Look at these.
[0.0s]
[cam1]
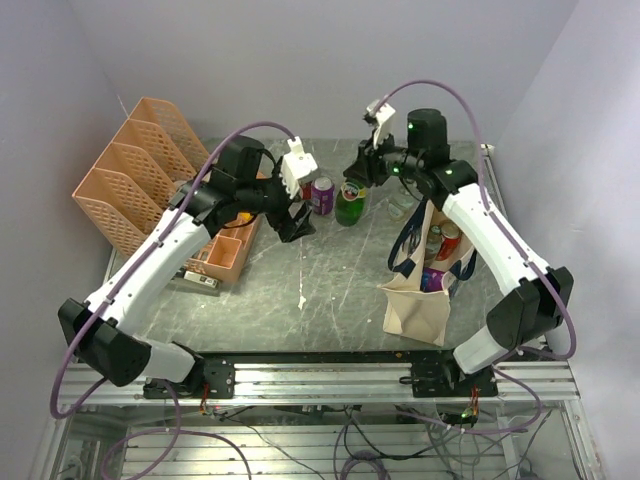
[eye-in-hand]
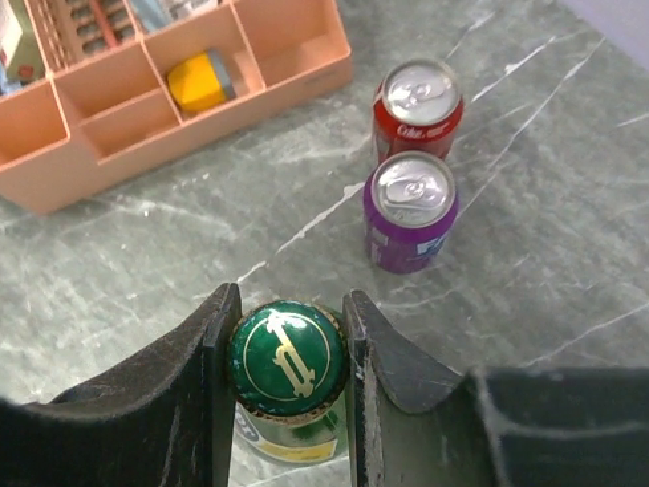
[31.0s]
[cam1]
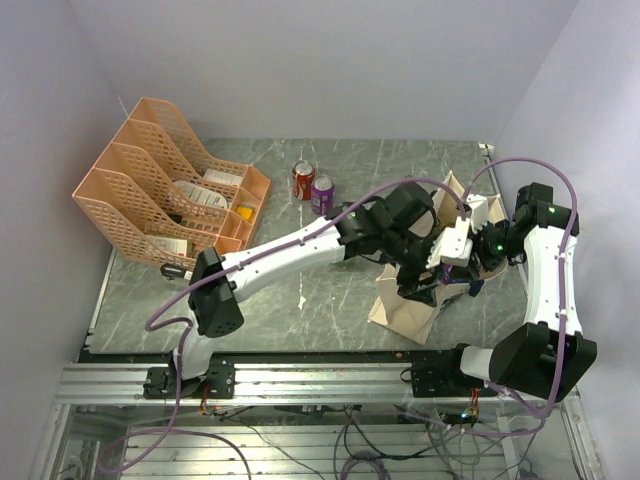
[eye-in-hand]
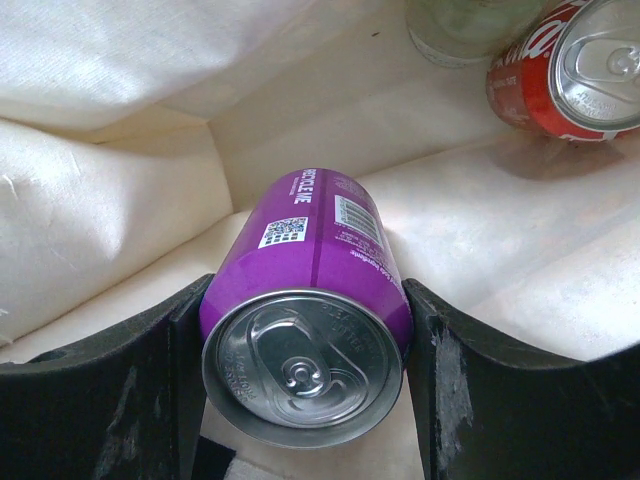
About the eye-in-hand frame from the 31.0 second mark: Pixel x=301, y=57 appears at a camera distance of 28.0 centimeters.
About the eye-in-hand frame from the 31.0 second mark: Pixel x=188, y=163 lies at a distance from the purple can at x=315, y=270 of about 19.4 centimeters.
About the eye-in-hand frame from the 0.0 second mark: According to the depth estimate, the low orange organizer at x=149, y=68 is 45.0 centimeters from the camera.
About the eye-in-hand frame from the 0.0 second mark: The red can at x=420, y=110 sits 36.1 centimeters from the camera.
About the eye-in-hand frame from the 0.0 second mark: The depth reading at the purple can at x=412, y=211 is 34.1 centimeters.
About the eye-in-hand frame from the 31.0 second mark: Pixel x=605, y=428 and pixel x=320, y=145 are 27.3 centimeters apart.
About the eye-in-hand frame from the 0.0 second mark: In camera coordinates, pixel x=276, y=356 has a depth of 11.4 centimeters.
